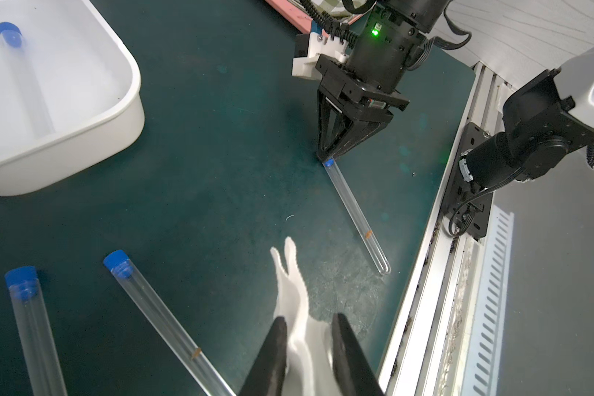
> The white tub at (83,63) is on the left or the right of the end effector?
Left.
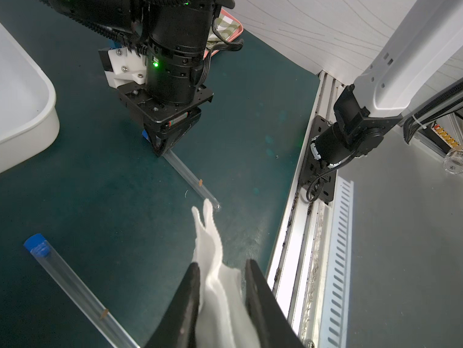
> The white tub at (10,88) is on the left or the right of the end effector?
Left.
